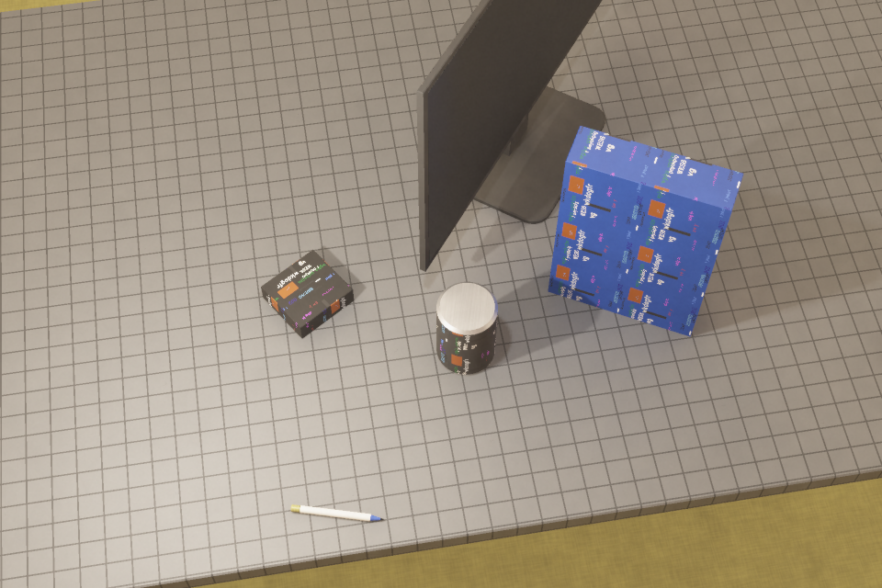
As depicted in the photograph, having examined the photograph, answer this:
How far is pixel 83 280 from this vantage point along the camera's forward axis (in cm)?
176.8

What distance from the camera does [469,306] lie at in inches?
63.86

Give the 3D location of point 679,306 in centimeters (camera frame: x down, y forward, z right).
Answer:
(1.5, 167.7, 29.5)

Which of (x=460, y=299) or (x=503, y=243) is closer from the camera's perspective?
(x=460, y=299)

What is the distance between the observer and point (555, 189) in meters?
1.832

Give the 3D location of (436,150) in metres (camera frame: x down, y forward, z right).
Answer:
(-0.161, 1.515, -0.005)

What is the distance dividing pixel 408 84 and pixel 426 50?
0.069 meters

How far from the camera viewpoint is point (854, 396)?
1685 millimetres

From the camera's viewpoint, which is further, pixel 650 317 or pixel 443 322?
pixel 650 317

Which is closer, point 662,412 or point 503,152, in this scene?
point 662,412

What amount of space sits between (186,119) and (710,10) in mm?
786

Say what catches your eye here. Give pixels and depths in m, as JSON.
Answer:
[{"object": "can", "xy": [466, 327], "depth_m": 1.607}, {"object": "monitor", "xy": [497, 118], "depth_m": 1.686}]

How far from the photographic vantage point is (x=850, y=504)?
237.6cm

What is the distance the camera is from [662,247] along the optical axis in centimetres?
158.7

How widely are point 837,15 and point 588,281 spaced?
641mm

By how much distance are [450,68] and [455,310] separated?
31.7 cm

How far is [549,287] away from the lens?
1.749m

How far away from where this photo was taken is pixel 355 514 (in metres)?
1.593
